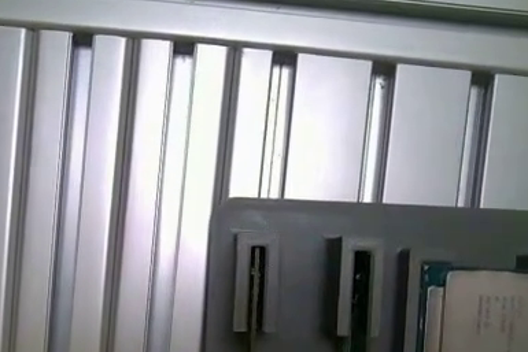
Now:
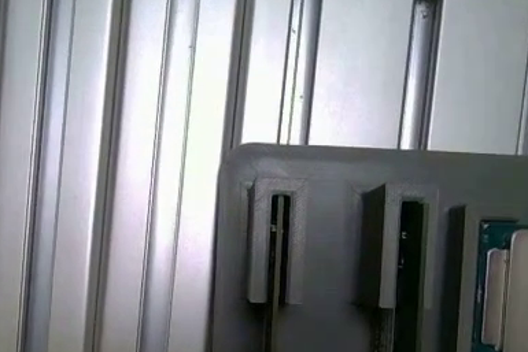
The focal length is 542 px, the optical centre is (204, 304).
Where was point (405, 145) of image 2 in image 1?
[364, 196]
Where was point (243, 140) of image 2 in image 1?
[230, 189]
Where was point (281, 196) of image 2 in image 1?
[258, 247]
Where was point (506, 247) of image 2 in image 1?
[442, 284]
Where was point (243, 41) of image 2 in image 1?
[231, 109]
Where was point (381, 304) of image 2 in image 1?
[339, 333]
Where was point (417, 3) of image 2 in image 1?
[376, 77]
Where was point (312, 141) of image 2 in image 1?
[287, 193]
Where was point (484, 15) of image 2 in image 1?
[431, 89]
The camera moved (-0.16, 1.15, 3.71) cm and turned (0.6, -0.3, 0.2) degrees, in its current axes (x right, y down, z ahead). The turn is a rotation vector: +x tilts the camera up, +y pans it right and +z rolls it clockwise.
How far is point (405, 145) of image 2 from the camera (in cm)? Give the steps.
Match in image 1: (364, 196)
Lens distortion: small
Without the rotation = (364, 196) rotated by (-0.6, 0.3, -0.2) degrees = (366, 201)
Parallax in y = 201 - 145 = 56 px
Pixels from centre = 201 - 304 = -103 px
Depth = (focal length × move down - pixels from centre × move ahead) / parallax = (542 × 1.15 - (-103) × 3.71) / 56 = (623.3 - (-382.13)) / 56 = 1005.43 / 56 = 18.0 cm
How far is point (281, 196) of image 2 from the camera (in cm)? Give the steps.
Match in image 1: (258, 247)
Lens distortion: small
Without the rotation = (258, 247) rotated by (-0.6, 0.3, -0.2) degrees = (261, 253)
Parallax in y = 253 - 196 = 57 px
Pixels from centre = 253 - 304 = -51 px
Depth = (focal length × move down - pixels from centre × move ahead) / parallax = (542 × 1.15 - (-51) × 3.71) / 57 = (623.3 - (-189.21)) / 57 = 812.51 / 57 = 14.3 cm
